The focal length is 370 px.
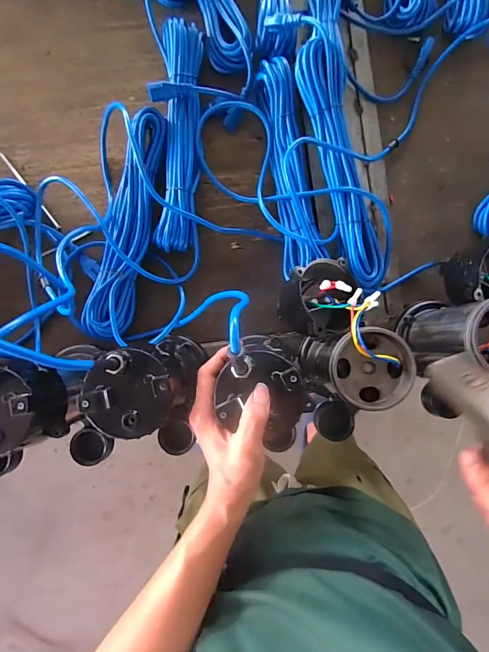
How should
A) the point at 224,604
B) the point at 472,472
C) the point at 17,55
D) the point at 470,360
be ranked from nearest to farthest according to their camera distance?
the point at 472,472, the point at 224,604, the point at 470,360, the point at 17,55

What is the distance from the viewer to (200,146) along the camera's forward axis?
1.871 feet

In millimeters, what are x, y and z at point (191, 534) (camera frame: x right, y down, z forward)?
(-50, 195, 344)

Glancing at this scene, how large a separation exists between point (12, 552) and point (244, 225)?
58.51 inches

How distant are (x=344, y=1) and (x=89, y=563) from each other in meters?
1.69

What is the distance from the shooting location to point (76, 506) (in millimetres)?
1347

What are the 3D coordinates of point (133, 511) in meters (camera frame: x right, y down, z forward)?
(-0.397, 0.661, 1.317)

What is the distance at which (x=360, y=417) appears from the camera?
1.43m

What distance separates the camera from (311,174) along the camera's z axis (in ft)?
1.97

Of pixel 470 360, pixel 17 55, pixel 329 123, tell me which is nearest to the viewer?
pixel 470 360

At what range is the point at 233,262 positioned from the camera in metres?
0.60

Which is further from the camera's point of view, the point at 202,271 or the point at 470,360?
the point at 202,271

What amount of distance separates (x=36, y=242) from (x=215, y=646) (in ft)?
1.78

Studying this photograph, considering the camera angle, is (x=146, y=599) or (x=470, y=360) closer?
(x=146, y=599)

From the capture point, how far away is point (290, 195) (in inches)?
21.71

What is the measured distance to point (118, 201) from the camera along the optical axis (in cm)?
55.4

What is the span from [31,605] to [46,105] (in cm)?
158.0

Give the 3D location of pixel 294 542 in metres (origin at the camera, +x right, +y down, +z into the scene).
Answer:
(0.054, 0.233, 0.397)

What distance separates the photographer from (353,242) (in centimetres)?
53.9

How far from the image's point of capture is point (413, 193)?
60.0 cm

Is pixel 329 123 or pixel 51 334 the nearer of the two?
pixel 329 123

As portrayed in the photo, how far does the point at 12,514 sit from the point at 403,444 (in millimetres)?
1448

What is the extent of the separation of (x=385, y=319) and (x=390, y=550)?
32.2 centimetres
